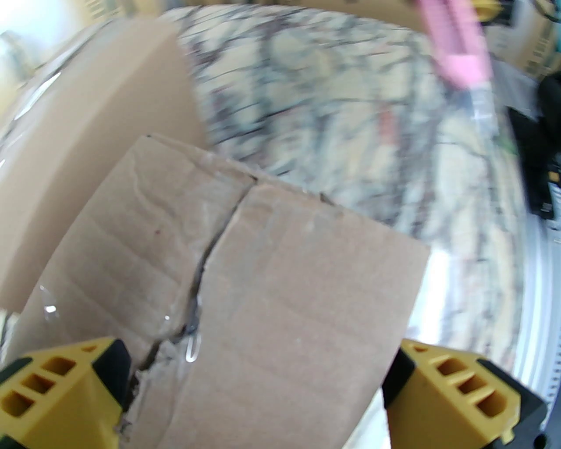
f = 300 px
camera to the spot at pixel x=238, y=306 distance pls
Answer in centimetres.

8.9 centimetres

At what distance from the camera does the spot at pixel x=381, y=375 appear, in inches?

2.9 inches

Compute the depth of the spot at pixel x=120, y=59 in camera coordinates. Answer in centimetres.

15.7 centimetres

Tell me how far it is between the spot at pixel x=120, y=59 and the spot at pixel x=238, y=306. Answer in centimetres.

17.0 centimetres

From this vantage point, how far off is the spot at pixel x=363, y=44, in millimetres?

389 millimetres

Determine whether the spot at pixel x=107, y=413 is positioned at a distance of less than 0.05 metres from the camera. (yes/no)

no

